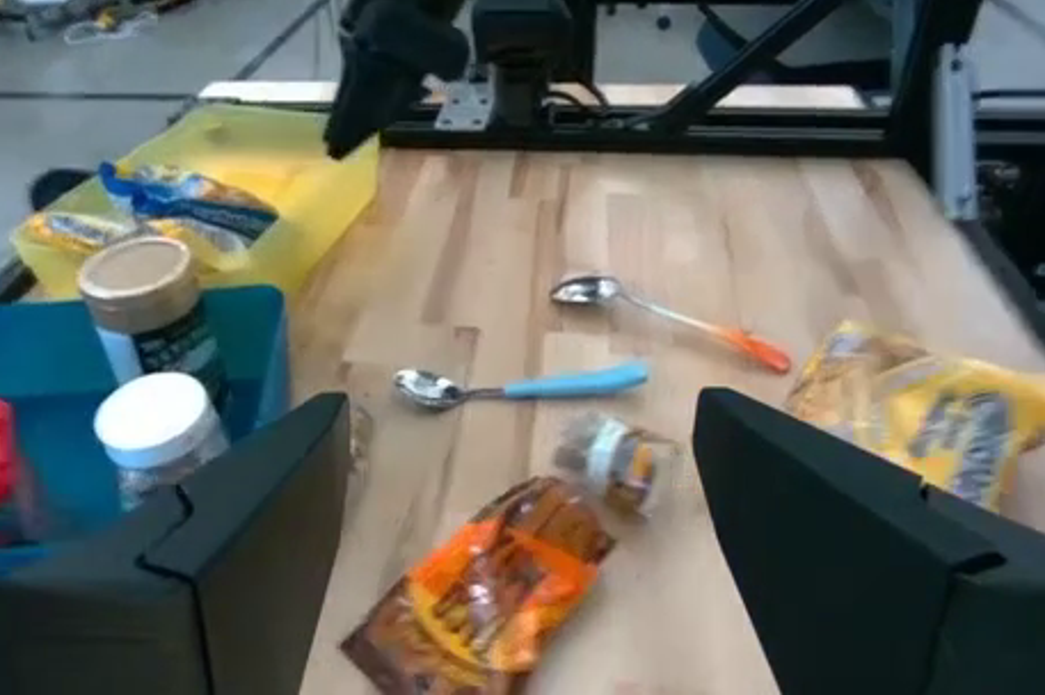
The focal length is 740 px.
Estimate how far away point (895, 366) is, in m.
0.402
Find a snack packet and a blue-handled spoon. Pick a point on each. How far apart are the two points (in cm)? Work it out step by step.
Snack packet: pixel (453, 634), depth ≈ 32.5 cm
Blue-handled spoon: pixel (428, 389), depth ≈ 45.3 cm
Gap across the image ≈ 9.2 cm
Depth gap = 45.3 - 32.5 = 12.8 cm
Straight-line distance = sqrt(gap across the image^2 + depth gap^2) = sqrt(9.2^2 + 12.8^2) = 15.8 cm
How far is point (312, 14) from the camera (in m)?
4.187
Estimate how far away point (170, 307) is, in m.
0.387
